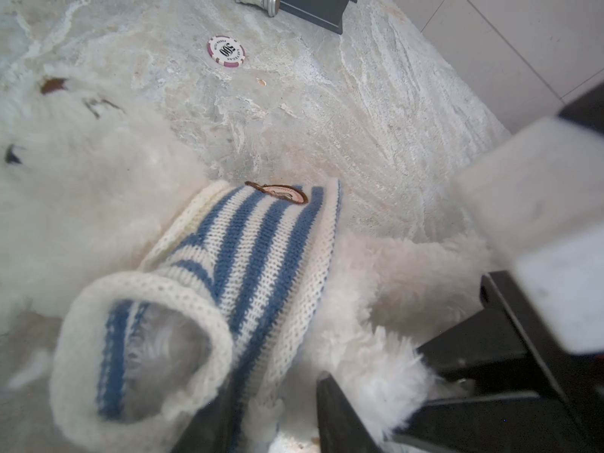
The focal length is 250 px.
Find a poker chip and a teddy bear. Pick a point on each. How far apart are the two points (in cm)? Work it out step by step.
Poker chip: at (225, 51), depth: about 27.3 cm
Teddy bear: at (23, 219), depth: about 10.7 cm
Difference across the image: about 19.0 cm
Depth difference = 27.3 - 10.7 = 16.6 cm
Straight-line distance = sqrt(difference across the image^2 + depth difference^2) = sqrt(19.0^2 + 16.6^2) = 25.2 cm
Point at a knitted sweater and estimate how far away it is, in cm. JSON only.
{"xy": [250, 251], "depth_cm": 10.5}
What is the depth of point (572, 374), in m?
0.075
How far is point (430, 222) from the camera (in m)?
0.281
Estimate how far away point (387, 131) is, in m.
0.312
